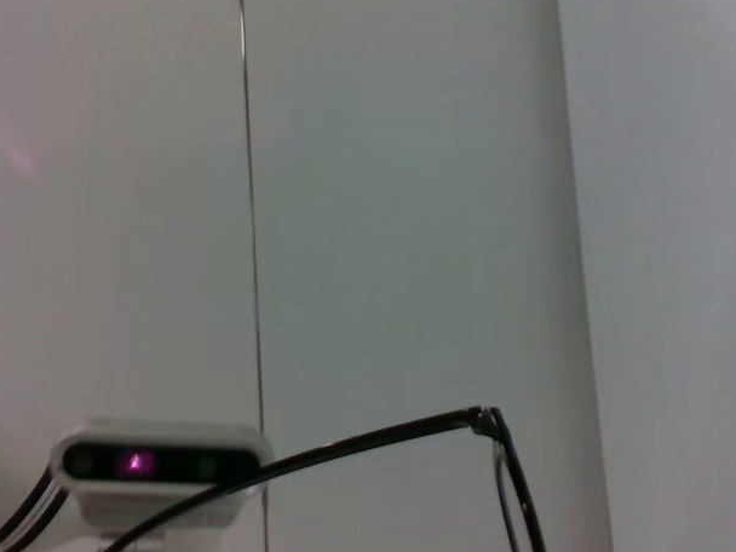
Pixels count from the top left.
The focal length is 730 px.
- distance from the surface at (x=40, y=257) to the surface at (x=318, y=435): 0.328 m.
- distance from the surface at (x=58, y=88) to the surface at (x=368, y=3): 0.328 m.
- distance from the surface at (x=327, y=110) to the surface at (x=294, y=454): 0.363 m.
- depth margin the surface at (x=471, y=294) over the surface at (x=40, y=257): 0.114 m.
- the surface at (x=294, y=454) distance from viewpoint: 0.765 m.
